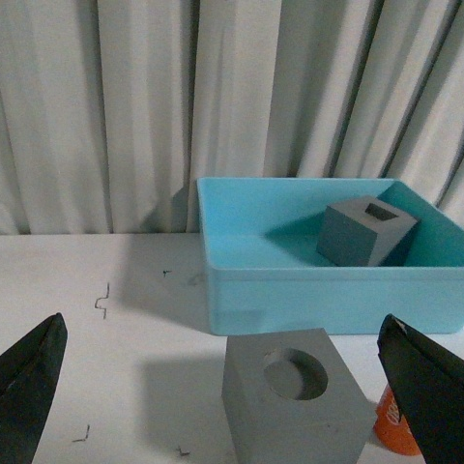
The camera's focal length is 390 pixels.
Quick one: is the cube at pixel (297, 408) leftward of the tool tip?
no
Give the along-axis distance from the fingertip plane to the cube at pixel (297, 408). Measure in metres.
~0.100 m
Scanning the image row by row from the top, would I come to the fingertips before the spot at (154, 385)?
yes
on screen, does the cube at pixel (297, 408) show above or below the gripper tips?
below
